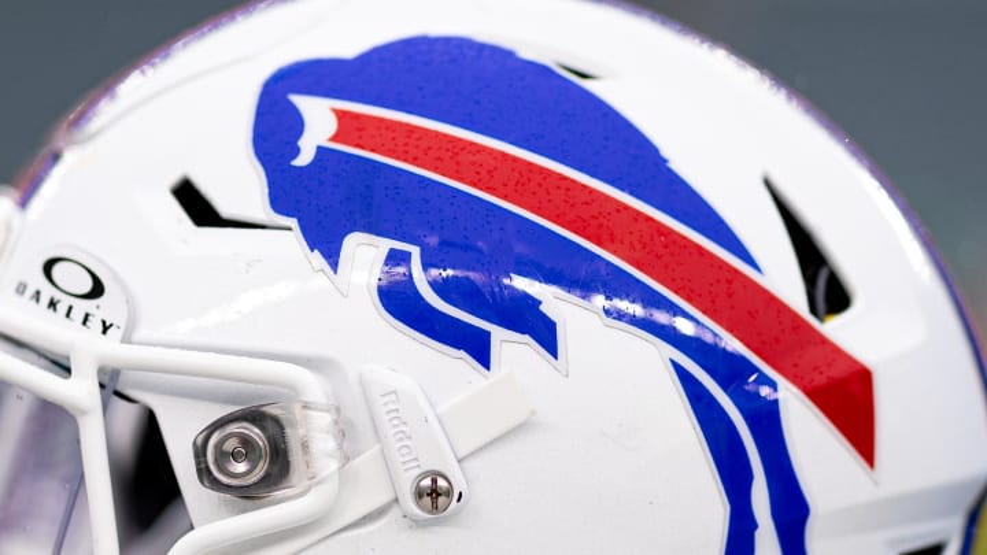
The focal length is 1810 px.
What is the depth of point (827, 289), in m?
0.504
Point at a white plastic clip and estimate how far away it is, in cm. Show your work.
Location: (414, 447)
Endpoints: (379, 367), (446, 515)
Size in the image = sqrt((446 - 379)**2 + (515 - 367)**2) = 162 px
Physical size ~ 4.2 cm
Depth = focal length * physical size / size in the image = 1810 * 4.2 / 162 = 46.9 cm
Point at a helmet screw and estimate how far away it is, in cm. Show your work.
Location: (237, 454)
Endpoints: (237, 422), (239, 485)
Size in the image = sqrt((239 - 237)**2 + (485 - 422)**2) = 63 px
Physical size ~ 1.6 cm
Depth = focal length * physical size / size in the image = 1810 * 1.6 / 63 = 46.0 cm
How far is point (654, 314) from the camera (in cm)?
47.7
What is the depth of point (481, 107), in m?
0.496
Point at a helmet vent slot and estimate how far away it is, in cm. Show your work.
Location: (812, 265)
Endpoints: (765, 176), (836, 314)
Size in the image = sqrt((836 - 765)**2 + (314 - 176)**2) = 155 px
Physical size ~ 4.3 cm
Depth = focal length * physical size / size in the image = 1810 * 4.3 / 155 = 50.2 cm
